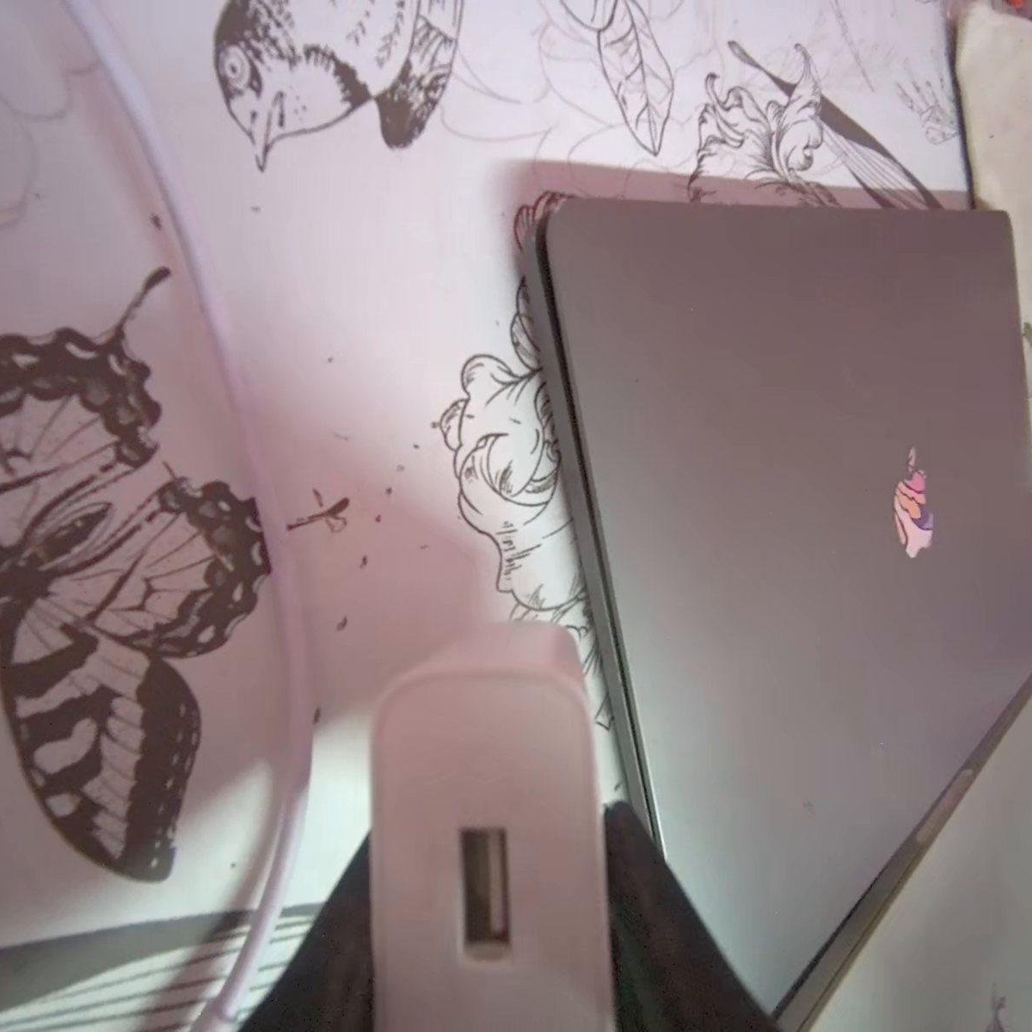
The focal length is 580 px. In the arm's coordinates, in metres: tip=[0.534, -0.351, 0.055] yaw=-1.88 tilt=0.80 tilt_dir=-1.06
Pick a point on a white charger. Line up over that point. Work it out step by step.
White charger: at (445, 905)
Spot straight below the gripper: (425, 774)
Offset right in the picture ~ -0.024 m, ignoring height (the point only appears right of the landing spot because of the viewpoint)
Offset up in the picture ~ 0.007 m, ignoring height (the point only appears below the landing spot because of the viewpoint)
Picture right, in the arm's axes = (cos(yaw), sin(yaw)) = (cos(-1.88), sin(-1.88)) = (-0.304, -0.953)
Picture up, in the arm's axes = (-sin(yaw), cos(yaw)) = (0.953, -0.304)
Move = offset right * picture right + offset up * picture up = -0.024 * (-0.304, -0.953) + 0.007 * (0.953, -0.304) = (0.014, 0.021) m
Target = tip + move = (0.534, -0.351) + (0.014, 0.021) = (0.548, -0.330) m
Length of the move = sqrt(0.014**2 + 0.021**2) = 0.025 m
Lined up before moving (within 0.02 m)? 0.025 >= 0.02, so no
